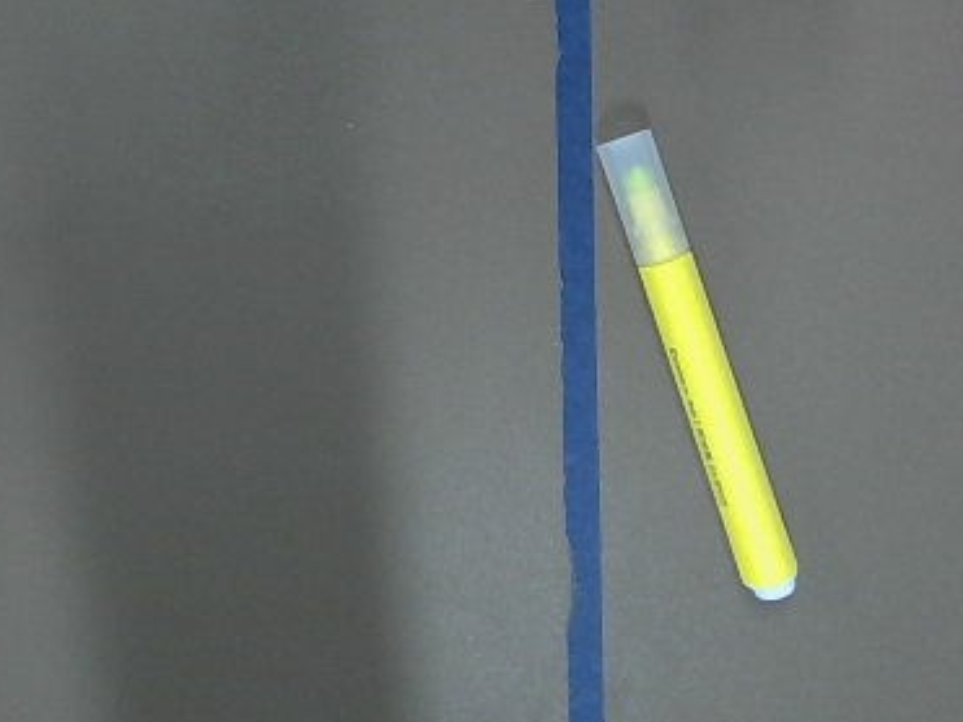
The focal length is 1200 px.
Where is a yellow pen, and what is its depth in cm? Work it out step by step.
Location: (634, 172)
Edges: (624, 136), (778, 599)
Size in pixels = sqrt((778 - 624)**2 + (599 - 136)**2) = 488 px
Actual size ~ 13.7 cm
Depth = focal length * actual size / size in pixels = 1200 * 13.7 / 488 = 33.7 cm
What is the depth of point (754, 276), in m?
0.340
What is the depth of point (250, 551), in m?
0.350
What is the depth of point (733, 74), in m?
0.336
